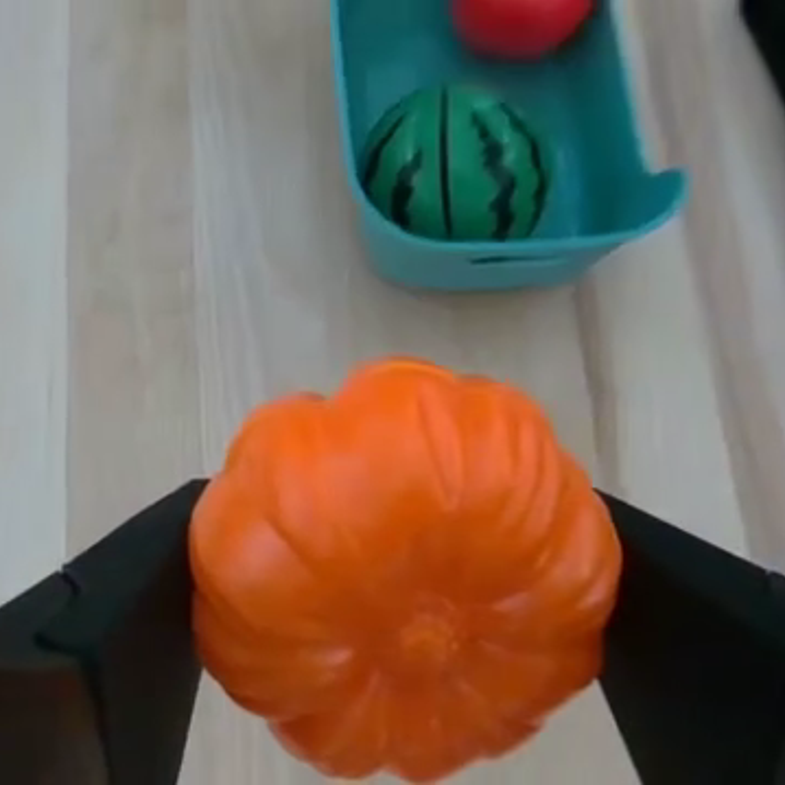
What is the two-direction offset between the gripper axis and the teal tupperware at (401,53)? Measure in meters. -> Right by 0.015m, up by 0.089m.
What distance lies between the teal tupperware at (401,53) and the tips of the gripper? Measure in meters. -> Approx. 0.236m.
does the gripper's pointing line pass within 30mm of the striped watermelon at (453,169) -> No.
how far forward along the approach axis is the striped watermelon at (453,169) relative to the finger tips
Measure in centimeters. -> Approx. 12.6cm.
